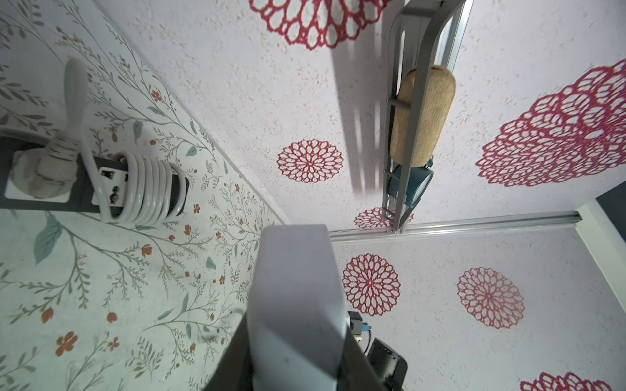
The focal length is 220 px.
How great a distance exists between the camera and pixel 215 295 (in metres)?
0.38

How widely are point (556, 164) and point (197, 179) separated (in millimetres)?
791

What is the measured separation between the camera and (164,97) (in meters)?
0.33

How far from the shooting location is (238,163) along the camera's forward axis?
53.4 centimetres

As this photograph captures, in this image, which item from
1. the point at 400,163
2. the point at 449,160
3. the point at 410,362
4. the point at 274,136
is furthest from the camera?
the point at 410,362

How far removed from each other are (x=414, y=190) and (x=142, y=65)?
18.53 inches

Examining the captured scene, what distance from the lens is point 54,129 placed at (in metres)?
0.20

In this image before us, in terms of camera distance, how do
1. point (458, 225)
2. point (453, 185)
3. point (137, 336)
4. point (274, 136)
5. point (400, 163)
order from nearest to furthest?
point (137, 336), point (400, 163), point (274, 136), point (453, 185), point (458, 225)

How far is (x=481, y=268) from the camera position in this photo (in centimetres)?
74.3

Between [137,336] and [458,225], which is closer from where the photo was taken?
[137,336]

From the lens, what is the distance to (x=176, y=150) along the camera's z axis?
0.34 meters

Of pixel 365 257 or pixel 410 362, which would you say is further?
pixel 365 257

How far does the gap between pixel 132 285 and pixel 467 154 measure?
0.66 metres

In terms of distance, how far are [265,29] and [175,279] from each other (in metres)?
0.35

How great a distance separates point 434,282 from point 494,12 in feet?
2.44

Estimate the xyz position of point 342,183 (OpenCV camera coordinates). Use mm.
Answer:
(128, -26, 624)

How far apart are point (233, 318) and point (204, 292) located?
0.330 ft

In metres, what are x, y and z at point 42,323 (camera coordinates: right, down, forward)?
(-0.212, 0.102, 0.181)

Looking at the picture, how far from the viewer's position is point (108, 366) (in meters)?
0.22

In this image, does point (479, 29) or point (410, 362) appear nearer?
point (479, 29)

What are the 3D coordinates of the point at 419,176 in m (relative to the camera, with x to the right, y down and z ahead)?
(0.228, -0.030, 0.407)

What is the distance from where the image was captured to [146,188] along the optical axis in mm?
217

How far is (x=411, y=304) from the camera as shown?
2.495 feet
